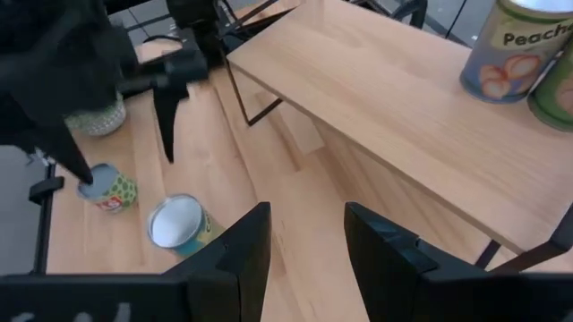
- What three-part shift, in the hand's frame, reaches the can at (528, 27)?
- right 18.5 centimetres, up 7.6 centimetres, forward 16.0 centimetres
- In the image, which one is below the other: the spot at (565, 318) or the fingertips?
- the spot at (565, 318)
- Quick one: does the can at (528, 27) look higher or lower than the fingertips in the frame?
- higher
